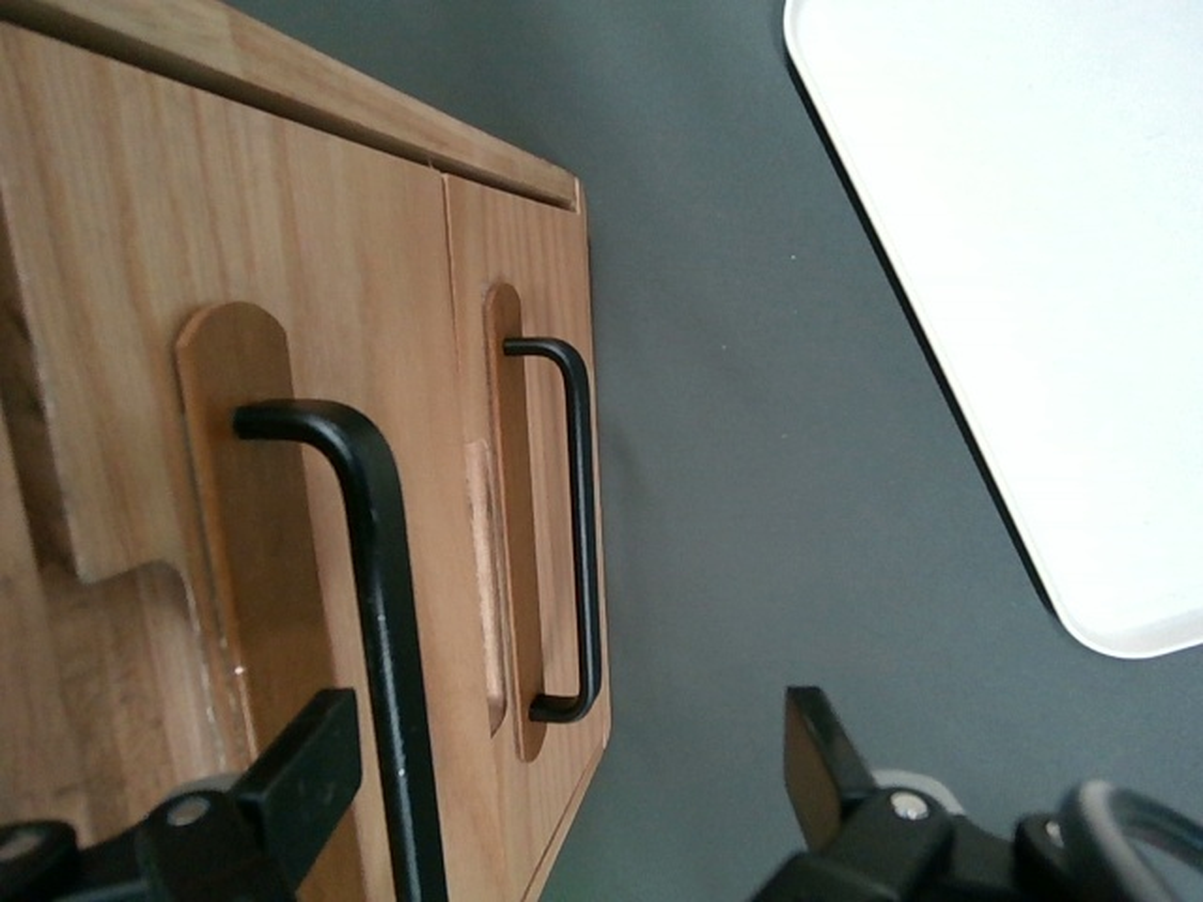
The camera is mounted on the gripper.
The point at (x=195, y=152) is 27.6 centimetres above the table.
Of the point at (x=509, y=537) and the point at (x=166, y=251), the point at (x=509, y=537) is lower.
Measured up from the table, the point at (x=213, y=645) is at 29.4 centimetres.
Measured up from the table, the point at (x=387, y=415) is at 21.7 centimetres.
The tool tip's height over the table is 27.0 centimetres.
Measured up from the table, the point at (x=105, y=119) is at 29.5 centimetres.
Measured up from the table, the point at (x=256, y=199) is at 26.0 centimetres.
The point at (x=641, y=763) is 0.0 centimetres above the table.
